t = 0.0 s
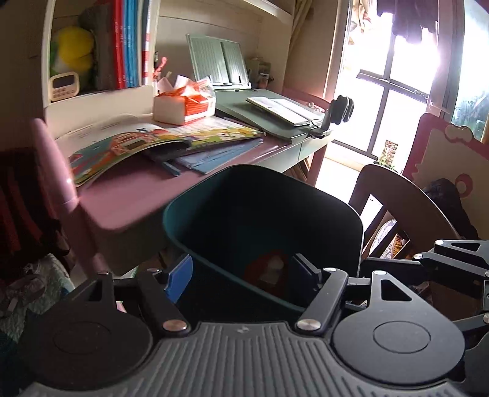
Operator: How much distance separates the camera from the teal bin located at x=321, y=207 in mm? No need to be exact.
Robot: around 352 millimeters
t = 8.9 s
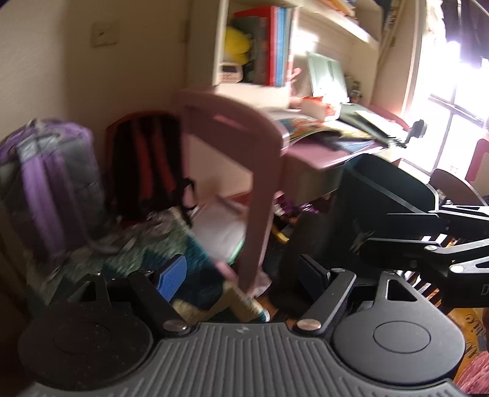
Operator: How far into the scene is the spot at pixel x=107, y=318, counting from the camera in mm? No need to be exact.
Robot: around 56 millimeters
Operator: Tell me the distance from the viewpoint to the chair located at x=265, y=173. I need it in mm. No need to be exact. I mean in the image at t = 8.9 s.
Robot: around 479 millimeters
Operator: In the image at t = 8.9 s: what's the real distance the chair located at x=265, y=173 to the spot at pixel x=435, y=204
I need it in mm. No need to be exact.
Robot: around 402 millimeters
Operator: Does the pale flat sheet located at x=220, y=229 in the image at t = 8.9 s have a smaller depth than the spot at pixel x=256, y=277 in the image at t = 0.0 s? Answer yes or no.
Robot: no
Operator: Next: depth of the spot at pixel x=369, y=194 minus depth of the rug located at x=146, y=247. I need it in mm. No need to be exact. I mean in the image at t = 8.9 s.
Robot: around -292 millimeters
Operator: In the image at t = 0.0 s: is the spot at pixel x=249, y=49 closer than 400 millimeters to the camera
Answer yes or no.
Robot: no
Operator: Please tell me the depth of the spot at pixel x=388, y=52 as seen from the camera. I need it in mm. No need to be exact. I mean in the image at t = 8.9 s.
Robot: around 985 millimeters
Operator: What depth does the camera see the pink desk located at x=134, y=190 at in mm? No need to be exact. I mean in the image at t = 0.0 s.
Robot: around 276 millimeters
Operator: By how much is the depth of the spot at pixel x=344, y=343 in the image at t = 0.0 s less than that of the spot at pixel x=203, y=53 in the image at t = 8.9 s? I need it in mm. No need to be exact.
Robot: 533 millimeters
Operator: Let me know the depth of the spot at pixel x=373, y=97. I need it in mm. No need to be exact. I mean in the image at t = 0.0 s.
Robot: around 2170 millimeters
